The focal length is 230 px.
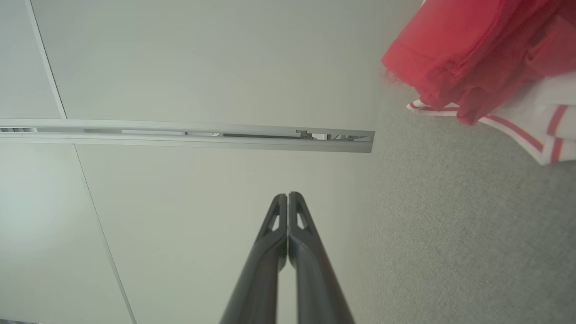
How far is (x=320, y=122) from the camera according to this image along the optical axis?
72.0cm

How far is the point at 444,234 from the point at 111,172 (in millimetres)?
929

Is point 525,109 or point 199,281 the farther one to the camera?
point 199,281

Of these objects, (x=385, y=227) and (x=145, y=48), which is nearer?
(x=385, y=227)

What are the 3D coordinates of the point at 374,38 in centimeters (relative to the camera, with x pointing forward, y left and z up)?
(64.9, -23.3, 33.1)

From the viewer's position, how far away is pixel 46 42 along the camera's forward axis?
0.667 m

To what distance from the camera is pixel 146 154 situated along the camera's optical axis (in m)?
0.750

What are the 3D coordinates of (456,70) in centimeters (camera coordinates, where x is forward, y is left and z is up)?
(13.4, -9.6, 5.2)

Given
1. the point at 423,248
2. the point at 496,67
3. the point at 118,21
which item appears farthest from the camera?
the point at 118,21

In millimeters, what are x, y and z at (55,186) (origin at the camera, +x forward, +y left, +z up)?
(779, 813, -86)

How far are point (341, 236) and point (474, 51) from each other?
0.771 m

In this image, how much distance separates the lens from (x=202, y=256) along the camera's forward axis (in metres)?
0.853

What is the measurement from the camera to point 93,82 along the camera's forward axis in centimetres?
69.9

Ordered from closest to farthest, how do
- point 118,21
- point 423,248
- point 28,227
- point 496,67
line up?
point 496,67 < point 423,248 < point 118,21 < point 28,227

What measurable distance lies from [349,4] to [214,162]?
1.937 feet

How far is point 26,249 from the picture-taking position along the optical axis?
855 mm

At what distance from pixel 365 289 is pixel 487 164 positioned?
313mm

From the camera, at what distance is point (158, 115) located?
0.726 metres

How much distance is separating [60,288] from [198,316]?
60.4cm

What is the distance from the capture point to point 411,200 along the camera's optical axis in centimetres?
25.7

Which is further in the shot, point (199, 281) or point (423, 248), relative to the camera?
point (199, 281)

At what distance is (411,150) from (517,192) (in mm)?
141

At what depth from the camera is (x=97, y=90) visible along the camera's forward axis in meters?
0.705
